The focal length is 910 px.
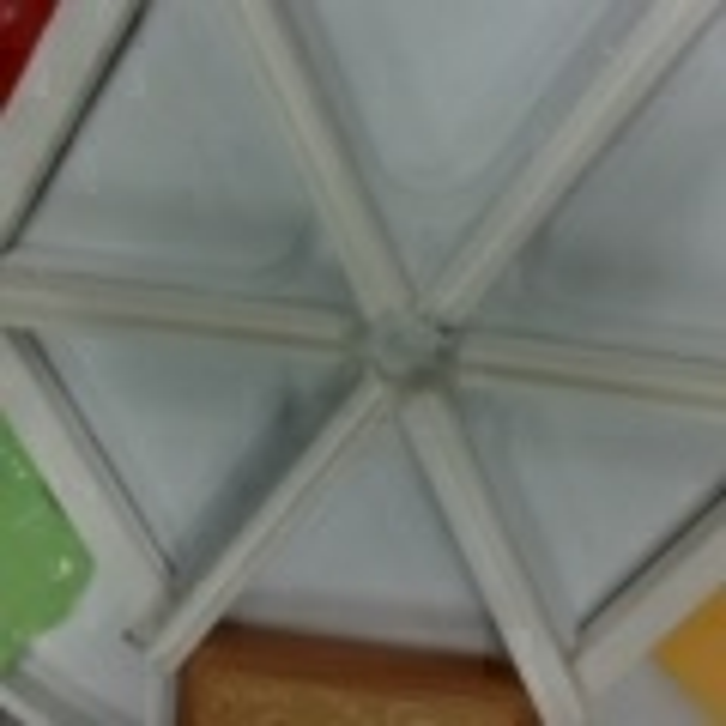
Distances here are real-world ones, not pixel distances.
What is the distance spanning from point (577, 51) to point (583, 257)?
37 mm

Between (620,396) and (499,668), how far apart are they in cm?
7.8

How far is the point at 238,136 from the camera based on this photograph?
0.178m

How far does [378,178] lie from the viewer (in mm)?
174

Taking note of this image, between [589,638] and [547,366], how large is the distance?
0.234ft

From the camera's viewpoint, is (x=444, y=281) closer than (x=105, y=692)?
Yes

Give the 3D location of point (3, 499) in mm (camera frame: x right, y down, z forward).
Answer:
(-86, 24, 205)

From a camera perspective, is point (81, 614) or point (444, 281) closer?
point (444, 281)

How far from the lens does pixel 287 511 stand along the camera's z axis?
0.185m

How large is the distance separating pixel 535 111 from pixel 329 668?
12.8 cm

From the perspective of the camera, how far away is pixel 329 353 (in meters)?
0.170

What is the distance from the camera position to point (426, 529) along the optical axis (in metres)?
0.206

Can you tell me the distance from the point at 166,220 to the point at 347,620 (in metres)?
0.100

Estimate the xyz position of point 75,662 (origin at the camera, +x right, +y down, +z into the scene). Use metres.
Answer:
(-0.078, 0.066, 0.227)

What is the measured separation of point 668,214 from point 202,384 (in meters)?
0.101

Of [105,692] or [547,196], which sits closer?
[547,196]

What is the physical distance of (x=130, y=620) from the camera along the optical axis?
0.721ft

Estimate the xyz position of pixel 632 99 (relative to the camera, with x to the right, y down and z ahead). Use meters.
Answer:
(0.040, -0.049, 0.154)

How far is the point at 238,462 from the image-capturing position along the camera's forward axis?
0.202 m

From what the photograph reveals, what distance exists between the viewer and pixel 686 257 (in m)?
0.177

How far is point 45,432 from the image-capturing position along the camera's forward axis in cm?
19.5
